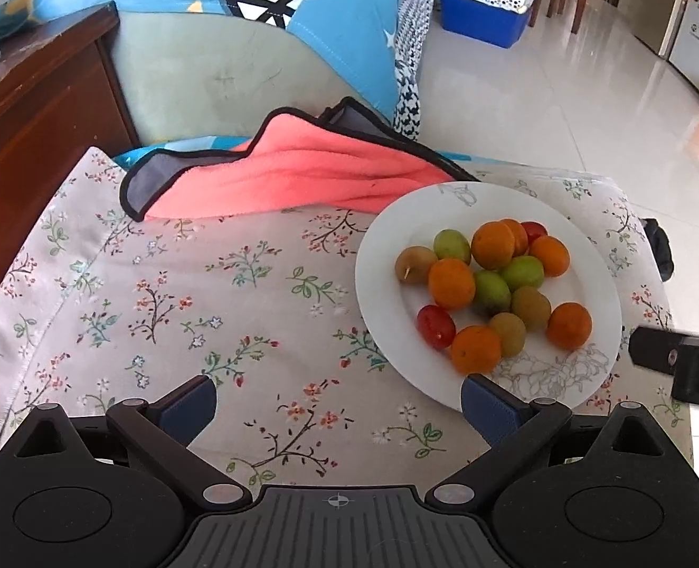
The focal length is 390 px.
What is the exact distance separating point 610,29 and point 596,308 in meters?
3.107

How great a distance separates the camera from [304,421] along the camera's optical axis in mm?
223

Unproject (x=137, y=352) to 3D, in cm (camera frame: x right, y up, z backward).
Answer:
(-14.8, -4.8, -24.5)

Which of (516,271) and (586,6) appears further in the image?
(586,6)

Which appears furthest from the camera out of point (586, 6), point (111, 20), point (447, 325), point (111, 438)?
point (586, 6)

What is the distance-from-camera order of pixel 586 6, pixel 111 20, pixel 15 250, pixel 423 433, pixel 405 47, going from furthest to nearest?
pixel 586 6 > pixel 405 47 > pixel 111 20 > pixel 15 250 > pixel 423 433

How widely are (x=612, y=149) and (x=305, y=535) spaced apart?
130.8 cm

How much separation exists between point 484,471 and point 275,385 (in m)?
0.185

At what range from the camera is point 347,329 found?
261 millimetres

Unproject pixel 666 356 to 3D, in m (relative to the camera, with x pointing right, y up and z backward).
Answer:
(0.126, -0.029, -0.118)

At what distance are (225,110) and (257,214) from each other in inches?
6.15

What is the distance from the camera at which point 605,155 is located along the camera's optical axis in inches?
37.16

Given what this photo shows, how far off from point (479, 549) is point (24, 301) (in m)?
0.356

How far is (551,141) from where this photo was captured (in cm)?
95.7

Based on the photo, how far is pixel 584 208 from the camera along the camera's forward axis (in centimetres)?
33.6

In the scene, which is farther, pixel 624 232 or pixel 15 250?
pixel 624 232

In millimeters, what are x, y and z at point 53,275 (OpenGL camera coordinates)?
(-257, 7, -273)

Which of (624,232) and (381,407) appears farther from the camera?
(624,232)

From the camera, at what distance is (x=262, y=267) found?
29.4 centimetres

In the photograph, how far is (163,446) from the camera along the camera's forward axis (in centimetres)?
7.2

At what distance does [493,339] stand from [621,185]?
0.969 meters

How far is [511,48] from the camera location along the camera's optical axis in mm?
1380

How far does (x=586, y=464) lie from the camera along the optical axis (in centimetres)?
6.2
